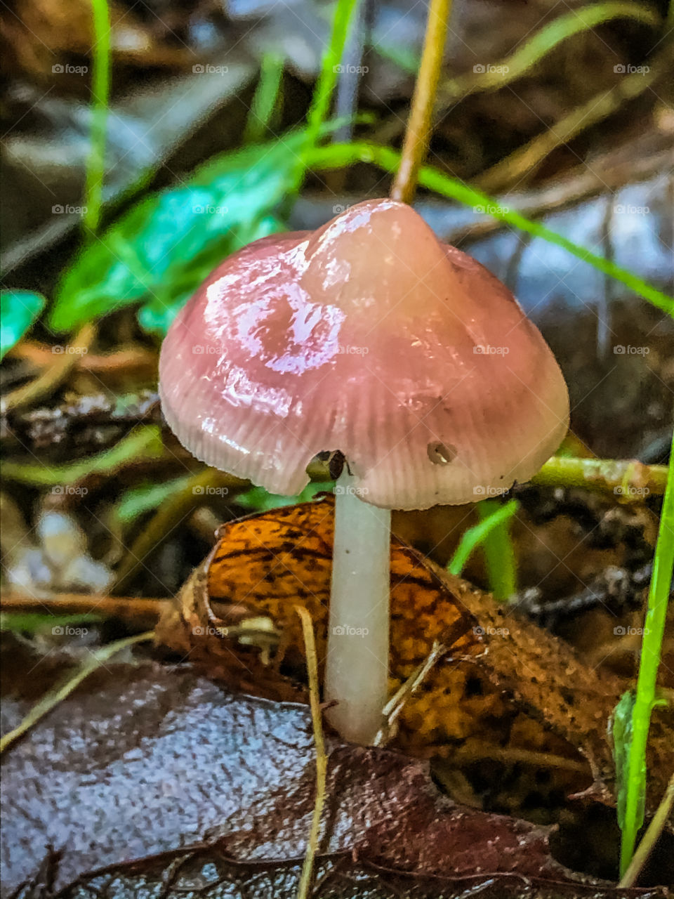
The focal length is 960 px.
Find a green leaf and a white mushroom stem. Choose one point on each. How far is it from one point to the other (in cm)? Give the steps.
Green leaf: pixel (177, 237), depth ≈ 12.3 cm
White mushroom stem: pixel (358, 616), depth ≈ 9.4 cm
Difference across the image ≈ 4.9 cm
Depth difference = 12.3 - 9.4 = 2.9 cm
Straight-line distance = √(difference across the image² + depth difference²) = √(4.9² + 2.9²) = 5.7 cm
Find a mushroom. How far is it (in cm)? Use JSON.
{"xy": [361, 397], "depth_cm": 7.9}
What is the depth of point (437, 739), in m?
0.093
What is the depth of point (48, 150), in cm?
13.7
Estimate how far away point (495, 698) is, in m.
0.092
